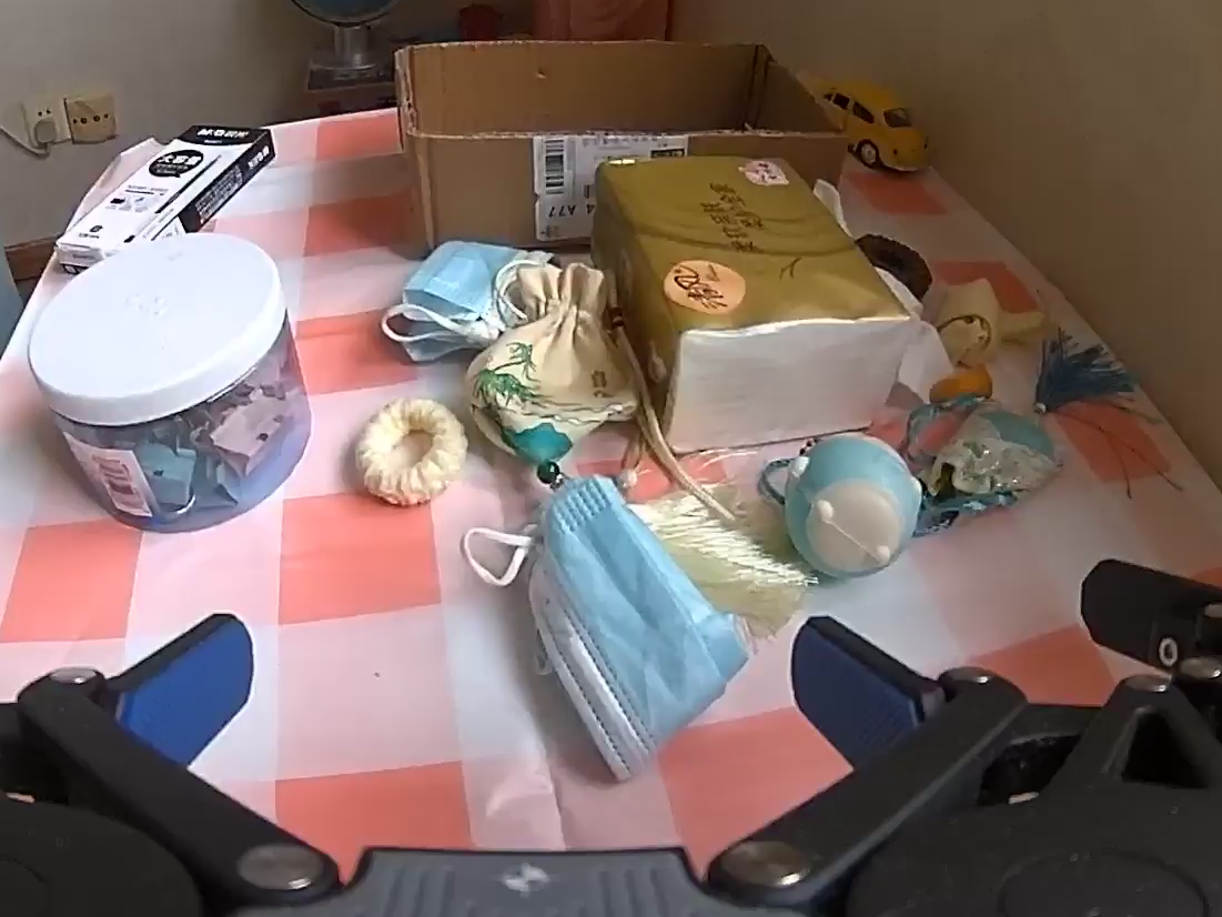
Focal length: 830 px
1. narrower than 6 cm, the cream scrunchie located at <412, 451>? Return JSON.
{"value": true}
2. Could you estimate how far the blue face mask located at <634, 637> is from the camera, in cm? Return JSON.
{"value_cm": 22.3}
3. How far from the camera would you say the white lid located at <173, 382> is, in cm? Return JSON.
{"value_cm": 24.6}
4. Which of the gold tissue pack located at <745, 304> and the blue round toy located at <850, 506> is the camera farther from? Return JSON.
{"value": "gold tissue pack"}
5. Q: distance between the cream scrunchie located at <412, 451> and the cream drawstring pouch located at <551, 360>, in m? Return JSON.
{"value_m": 0.063}
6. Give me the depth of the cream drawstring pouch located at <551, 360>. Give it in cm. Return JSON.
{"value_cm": 31.7}
